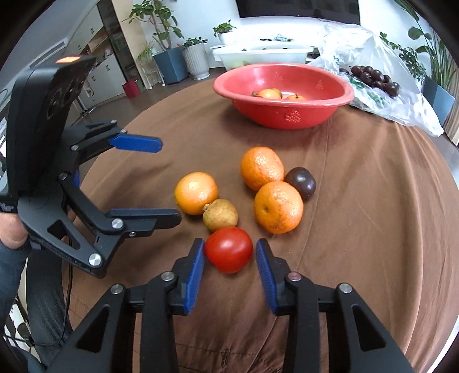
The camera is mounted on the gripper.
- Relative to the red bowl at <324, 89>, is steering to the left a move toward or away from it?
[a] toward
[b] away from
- [b]
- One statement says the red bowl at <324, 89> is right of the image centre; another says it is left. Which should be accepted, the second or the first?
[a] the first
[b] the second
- [a]
